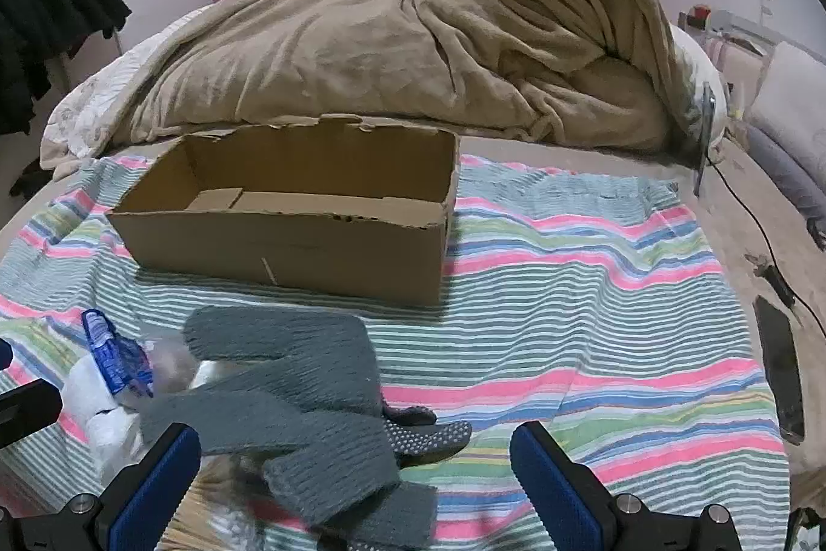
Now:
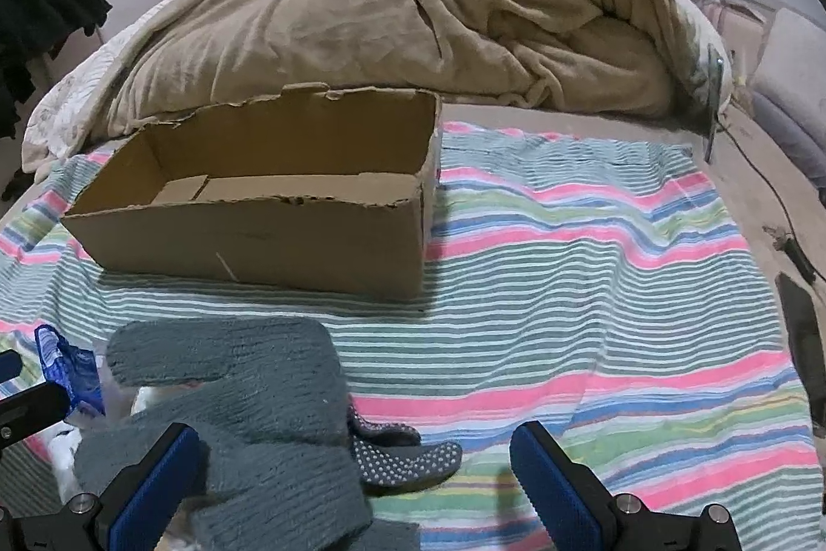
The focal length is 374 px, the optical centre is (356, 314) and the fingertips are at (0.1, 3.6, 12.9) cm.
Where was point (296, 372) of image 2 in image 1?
[344, 355]
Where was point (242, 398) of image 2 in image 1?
[300, 374]
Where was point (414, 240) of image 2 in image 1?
[438, 257]
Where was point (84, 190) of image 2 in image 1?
[128, 191]
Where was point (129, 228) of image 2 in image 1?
[177, 230]
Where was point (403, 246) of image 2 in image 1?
[429, 262]
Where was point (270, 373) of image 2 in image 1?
[324, 355]
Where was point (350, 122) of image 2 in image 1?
[381, 152]
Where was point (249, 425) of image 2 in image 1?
[305, 397]
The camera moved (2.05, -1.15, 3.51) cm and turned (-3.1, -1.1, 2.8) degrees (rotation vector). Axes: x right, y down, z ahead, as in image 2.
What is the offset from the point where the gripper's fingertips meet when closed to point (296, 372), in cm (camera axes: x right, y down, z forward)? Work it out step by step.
In image 1: (344, 355)
Lens distortion: small
Corrected for the turn = (344, 355) rotated by (3.1, 1.1, -2.8) degrees = (353, 335)
Shift in x = 353 - 296 = 57 px
Pixels from centre = 353 - 356 = -3 px
Depth = (focal length * move right - pixels from centre * move ahead) / shift = (374 * 2.05 - (-3) * 3.51) / 57 = (766.7 - (-10.53)) / 57 = 777.23 / 57 = 13.6 cm
Right of the camera = (x - centre x) * depth / focal length = (296 - 356) * 13.6 / 374 = -2.2 cm
Down from the camera = (y - centre y) * depth / focal length = (372 - 314) * 13.6 / 374 = 2.1 cm
From the fingertips = (right, down, depth) - fingertips = (-2.2, 2.1, 13.6) - (0.1, 3.6, 12.9) = (-2.3, -1.5, 0.7) cm
Between the fingers? maybe
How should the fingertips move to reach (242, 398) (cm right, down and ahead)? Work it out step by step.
In image 1: (300, 374)
Lens distortion: too large to triangulate
Estimated depth: about 12.6 cm
Right of the camera: about -4.1 cm
Down from the camera: about 3.0 cm
From the fingertips = (right, down, depth) - fingertips = (-4.1, 3.0, 12.6) - (0.1, 3.6, 12.9) = (-4.2, -0.6, -0.3) cm
Between the fingers? maybe
